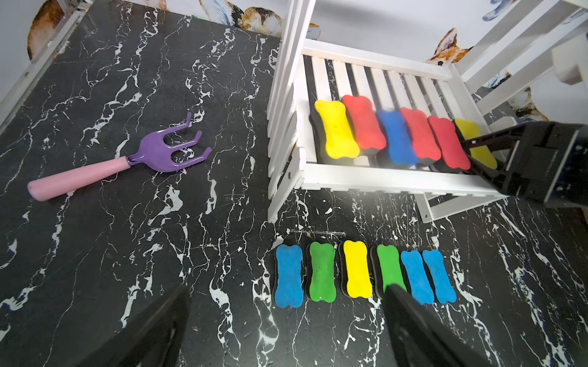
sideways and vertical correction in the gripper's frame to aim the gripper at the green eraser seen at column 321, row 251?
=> right 4.8cm, then down 12.9cm
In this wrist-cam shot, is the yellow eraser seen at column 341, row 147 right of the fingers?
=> yes
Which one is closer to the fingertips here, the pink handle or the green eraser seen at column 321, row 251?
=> the green eraser
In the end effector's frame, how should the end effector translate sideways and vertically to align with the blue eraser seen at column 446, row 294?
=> right 23.7cm, then down 19.5cm
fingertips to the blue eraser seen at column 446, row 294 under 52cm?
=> yes
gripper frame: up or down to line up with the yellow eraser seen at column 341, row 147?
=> up
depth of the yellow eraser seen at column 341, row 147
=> 20.6cm
